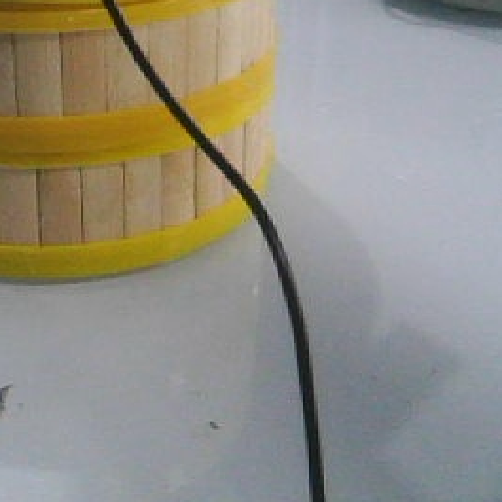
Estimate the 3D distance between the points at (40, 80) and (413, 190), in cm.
22.0
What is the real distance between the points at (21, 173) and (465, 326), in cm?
19.0
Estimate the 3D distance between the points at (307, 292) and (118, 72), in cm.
12.6
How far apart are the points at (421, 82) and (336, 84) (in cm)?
5.4
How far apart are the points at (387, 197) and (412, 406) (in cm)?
15.3
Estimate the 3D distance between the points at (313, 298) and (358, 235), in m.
0.058
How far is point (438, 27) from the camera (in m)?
0.707
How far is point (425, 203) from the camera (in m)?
0.465
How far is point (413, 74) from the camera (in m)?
0.616
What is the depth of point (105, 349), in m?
0.365
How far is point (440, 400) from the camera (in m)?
0.337
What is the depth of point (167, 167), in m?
0.395
